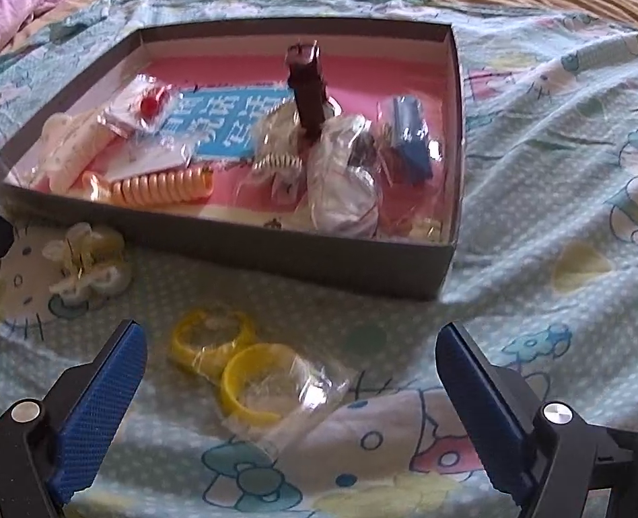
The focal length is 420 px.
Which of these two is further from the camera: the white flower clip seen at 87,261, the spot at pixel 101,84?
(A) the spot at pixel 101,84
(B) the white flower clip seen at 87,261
A
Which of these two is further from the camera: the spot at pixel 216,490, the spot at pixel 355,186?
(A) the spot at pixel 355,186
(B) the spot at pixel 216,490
A
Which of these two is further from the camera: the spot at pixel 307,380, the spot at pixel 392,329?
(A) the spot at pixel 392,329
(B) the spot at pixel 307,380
A
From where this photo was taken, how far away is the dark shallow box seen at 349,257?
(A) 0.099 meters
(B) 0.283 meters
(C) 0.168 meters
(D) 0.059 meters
C
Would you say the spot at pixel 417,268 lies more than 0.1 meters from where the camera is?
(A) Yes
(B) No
A
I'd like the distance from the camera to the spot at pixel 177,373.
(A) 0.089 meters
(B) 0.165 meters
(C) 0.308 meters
B
